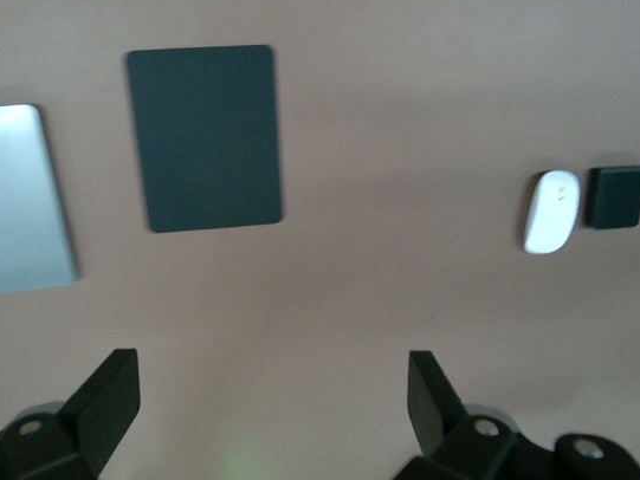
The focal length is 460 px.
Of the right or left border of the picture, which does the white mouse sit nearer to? right
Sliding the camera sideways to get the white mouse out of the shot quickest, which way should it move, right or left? left
